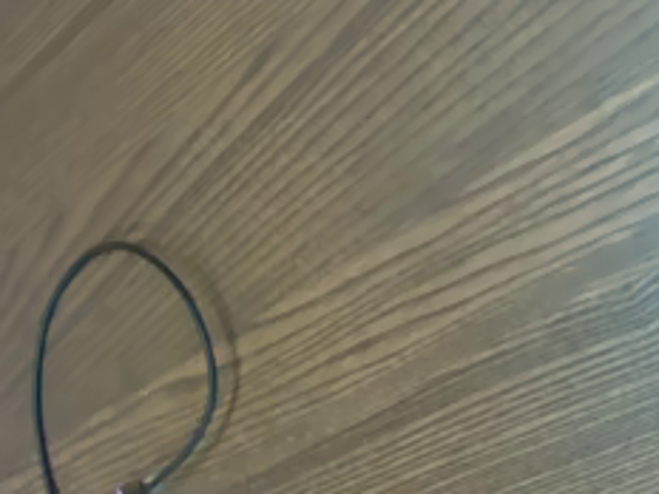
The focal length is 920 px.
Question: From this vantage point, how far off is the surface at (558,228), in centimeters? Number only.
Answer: 39.3

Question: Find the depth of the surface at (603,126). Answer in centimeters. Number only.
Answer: 37.8

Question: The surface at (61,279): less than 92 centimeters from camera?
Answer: yes

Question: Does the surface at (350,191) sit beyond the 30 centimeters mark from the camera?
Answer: yes

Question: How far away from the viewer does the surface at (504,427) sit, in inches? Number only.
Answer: 16.3

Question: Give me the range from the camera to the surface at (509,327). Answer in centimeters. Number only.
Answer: 41.0

